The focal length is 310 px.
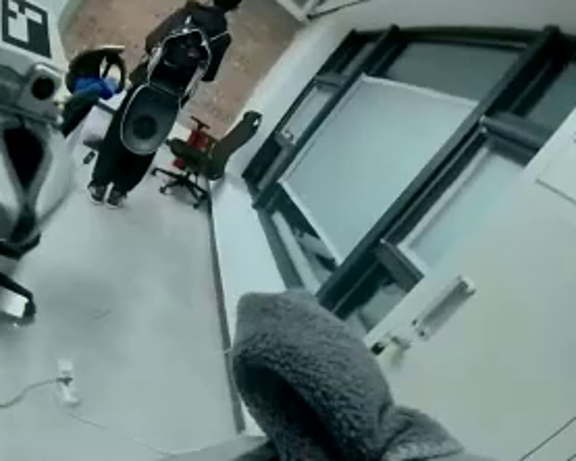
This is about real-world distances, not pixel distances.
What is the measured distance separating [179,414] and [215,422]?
0.558 ft

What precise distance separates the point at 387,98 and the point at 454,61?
59.1 cm

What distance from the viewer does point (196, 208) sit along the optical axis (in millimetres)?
3309

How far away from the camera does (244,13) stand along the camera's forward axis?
4.115 metres

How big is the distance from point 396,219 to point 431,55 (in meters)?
1.754

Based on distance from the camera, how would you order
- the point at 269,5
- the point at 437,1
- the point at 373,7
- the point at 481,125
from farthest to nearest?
1. the point at 269,5
2. the point at 373,7
3. the point at 437,1
4. the point at 481,125

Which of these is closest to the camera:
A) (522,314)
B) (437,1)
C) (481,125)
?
(522,314)

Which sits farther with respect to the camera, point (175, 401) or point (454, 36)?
point (454, 36)

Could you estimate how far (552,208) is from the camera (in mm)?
347

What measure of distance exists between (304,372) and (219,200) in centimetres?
338.0

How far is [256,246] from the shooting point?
2.584m

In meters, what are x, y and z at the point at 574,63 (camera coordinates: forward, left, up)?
(1.226, -1.493, 0.989)

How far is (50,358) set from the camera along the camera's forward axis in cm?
109.2

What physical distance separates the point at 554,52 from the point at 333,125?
1.904 meters

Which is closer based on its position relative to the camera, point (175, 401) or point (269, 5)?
point (175, 401)

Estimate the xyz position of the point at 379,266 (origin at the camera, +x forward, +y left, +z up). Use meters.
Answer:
(1.702, -0.512, -0.199)

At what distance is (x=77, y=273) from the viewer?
5.238ft

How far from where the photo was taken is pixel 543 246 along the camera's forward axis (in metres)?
0.336

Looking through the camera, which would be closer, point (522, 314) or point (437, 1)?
point (522, 314)

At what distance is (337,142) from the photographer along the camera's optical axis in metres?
2.711

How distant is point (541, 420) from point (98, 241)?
2272mm

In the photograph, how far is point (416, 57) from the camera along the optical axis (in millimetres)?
2530

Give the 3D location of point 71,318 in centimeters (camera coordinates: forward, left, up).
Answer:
(132.7, 103.3, -38.0)
